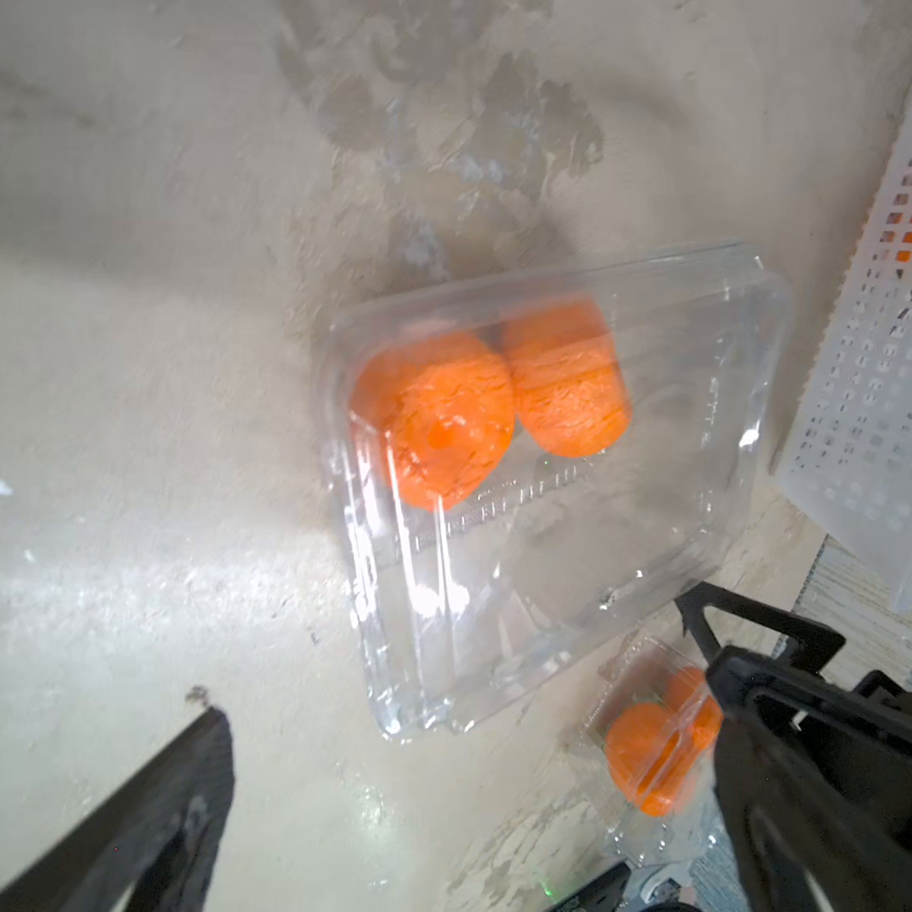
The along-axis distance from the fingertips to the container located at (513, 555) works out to fifteen centimetres.
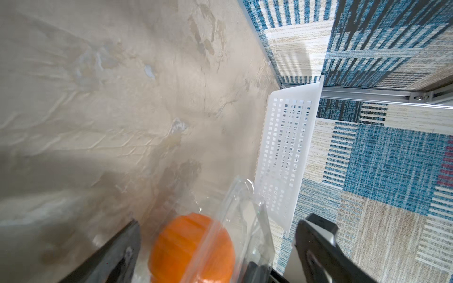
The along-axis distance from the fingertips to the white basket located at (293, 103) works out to twenty-seven centimetres.
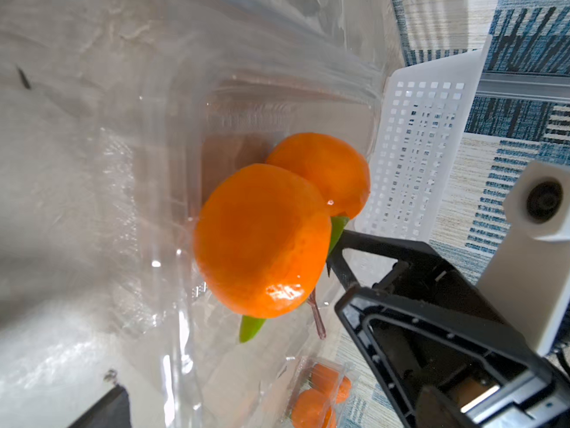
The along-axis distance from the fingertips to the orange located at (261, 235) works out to four centimetres.
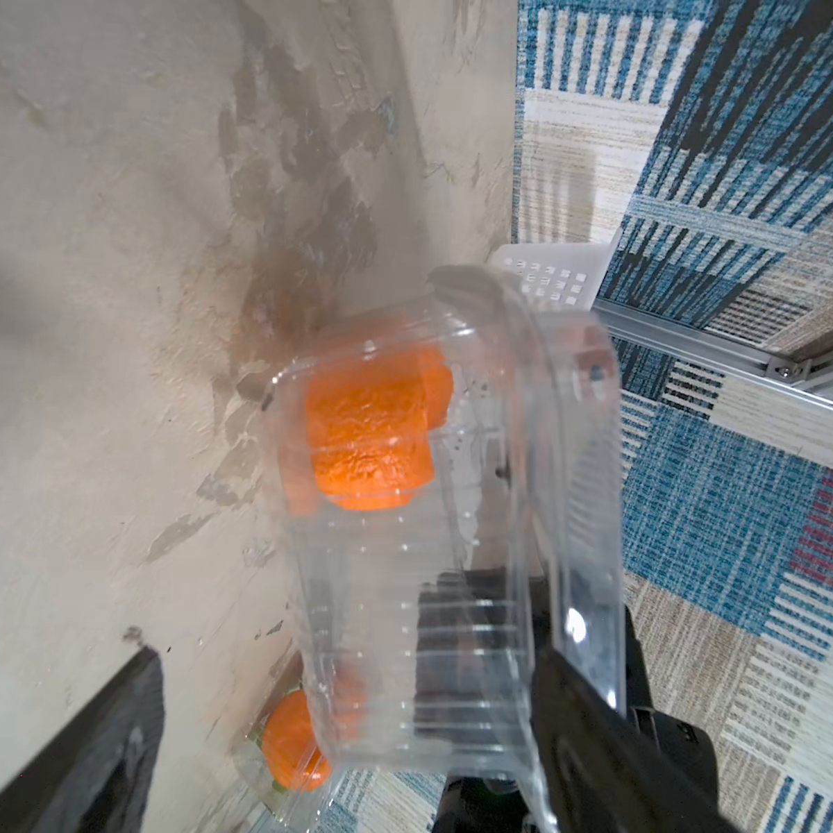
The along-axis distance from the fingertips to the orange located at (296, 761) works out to fourteen centimetres.
